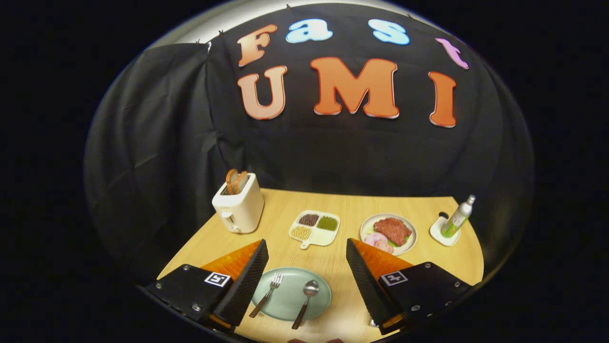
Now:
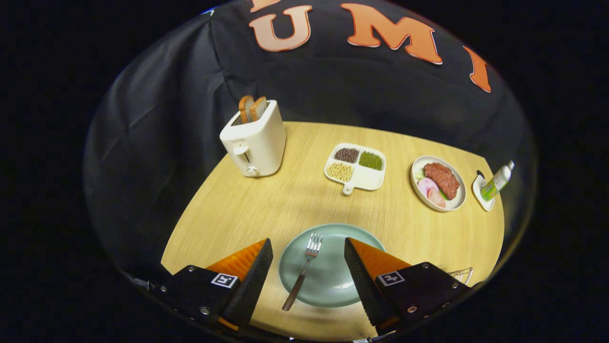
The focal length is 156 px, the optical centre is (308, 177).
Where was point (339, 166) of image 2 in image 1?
[301, 229]
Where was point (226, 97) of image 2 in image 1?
[218, 158]
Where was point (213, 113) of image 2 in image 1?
[207, 172]
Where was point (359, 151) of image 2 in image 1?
[319, 216]
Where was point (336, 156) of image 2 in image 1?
[300, 221]
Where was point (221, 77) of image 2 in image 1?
[214, 138]
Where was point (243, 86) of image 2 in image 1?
[233, 149]
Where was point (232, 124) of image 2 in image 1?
[221, 193]
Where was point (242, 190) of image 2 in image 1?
[228, 241]
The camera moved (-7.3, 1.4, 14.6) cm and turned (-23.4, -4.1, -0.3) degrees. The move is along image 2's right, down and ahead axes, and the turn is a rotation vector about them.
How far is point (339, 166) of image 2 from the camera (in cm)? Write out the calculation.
Same point in image 1: (301, 229)
Lens distortion: too large to triangulate
Estimated depth ~ 42.8 cm
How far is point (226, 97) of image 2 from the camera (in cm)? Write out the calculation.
Same point in image 1: (218, 158)
Lens distortion: too large to triangulate
Estimated depth ~ 66.4 cm
